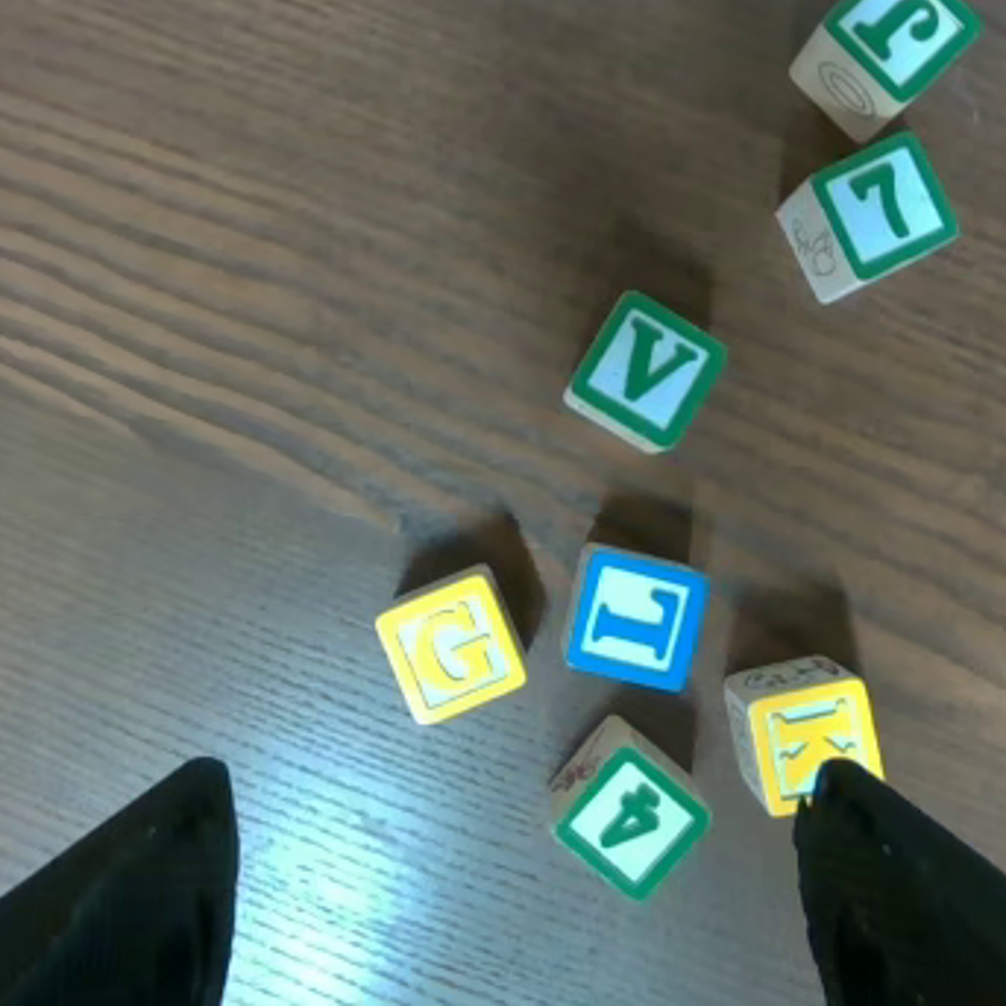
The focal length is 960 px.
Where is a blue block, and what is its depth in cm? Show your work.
Location: (637, 611)
Opposite edges: (574, 605), (700, 634)
Span in pixels = √((700 − 574)² + (634 − 605)²) = 129 px
True span ≈ 3.2 cm
Distance = focal length × true span ÷ span in pixels = 960 × 3.2 ÷ 129 = 23.8 cm
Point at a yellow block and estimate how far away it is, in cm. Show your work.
Location: (450, 637)
Opposite edges: (393, 671), (507, 624)
Span in pixels = √((507 − 393)² + (671 − 624)²) = 123 px
True span ≈ 3.1 cm
Distance = focal length × true span ÷ span in pixels = 960 × 3.1 ÷ 123 = 24.2 cm
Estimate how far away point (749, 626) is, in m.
0.267
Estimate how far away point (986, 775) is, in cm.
26.7
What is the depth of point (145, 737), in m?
0.268
